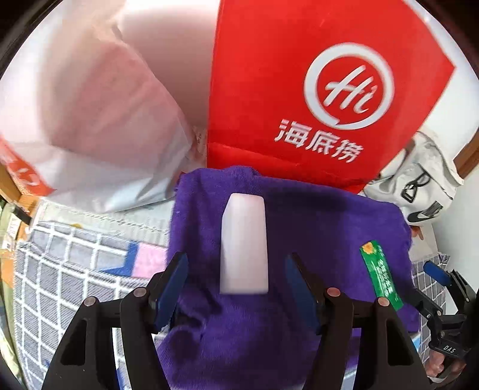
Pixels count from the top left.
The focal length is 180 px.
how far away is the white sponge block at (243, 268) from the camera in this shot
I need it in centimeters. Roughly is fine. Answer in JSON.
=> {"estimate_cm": 13}
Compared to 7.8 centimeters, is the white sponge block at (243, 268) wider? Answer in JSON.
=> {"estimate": false}
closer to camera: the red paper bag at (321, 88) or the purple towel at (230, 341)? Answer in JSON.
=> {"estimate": "red paper bag"}
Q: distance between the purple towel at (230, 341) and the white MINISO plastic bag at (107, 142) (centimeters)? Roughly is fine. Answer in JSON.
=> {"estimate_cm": 19}
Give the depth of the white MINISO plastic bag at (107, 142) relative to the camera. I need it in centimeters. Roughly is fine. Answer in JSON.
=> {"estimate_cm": 10}
